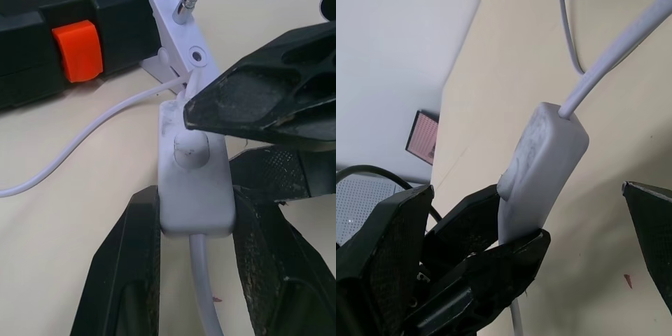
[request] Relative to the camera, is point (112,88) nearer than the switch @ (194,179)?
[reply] No.
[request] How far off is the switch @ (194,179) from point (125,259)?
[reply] Around 3.4 cm.
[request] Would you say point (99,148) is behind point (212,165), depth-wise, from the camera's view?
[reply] Yes.
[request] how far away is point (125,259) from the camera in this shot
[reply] Around 6.3 cm.
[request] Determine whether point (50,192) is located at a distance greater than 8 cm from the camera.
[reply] Yes.
